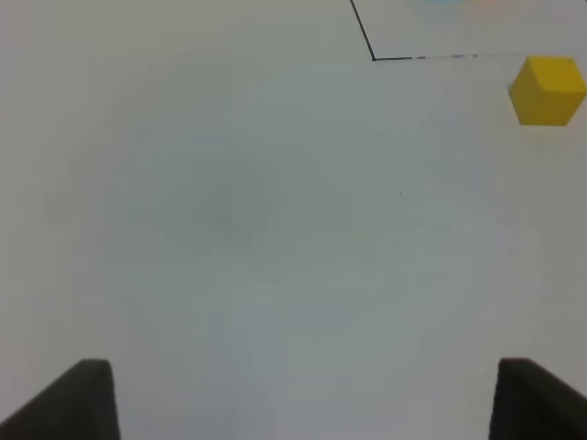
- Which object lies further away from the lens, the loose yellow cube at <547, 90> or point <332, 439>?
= loose yellow cube at <547, 90>
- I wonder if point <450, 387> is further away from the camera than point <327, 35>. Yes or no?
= No
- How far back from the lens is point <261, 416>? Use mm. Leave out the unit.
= 335
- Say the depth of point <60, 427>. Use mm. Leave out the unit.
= 94
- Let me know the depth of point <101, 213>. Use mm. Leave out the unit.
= 401
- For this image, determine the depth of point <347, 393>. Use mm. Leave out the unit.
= 349
